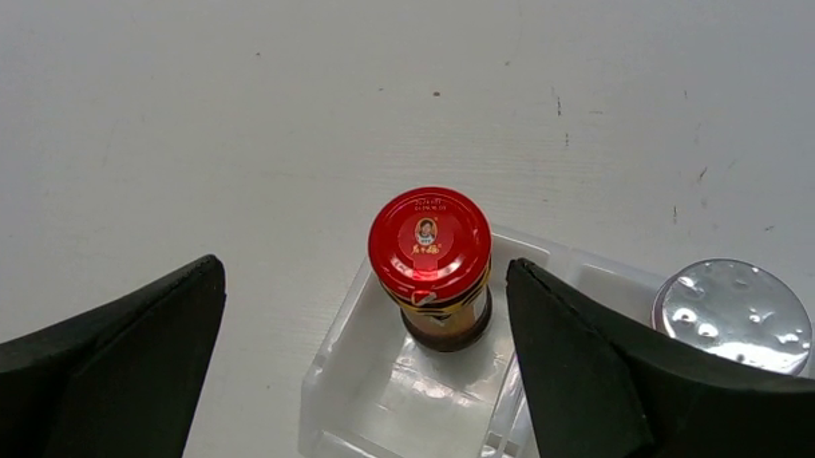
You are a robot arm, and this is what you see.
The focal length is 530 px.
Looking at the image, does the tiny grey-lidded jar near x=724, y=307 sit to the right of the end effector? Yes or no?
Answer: Yes
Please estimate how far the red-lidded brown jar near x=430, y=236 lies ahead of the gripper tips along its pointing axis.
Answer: ~8.4 cm
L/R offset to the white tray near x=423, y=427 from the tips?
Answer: Right: 3.1 cm
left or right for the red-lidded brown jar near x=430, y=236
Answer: Right
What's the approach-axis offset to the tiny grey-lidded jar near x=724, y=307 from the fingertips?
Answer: ~2.8 cm
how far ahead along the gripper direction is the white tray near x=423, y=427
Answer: ~3.1 cm
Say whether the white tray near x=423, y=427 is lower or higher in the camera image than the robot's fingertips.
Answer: Lower
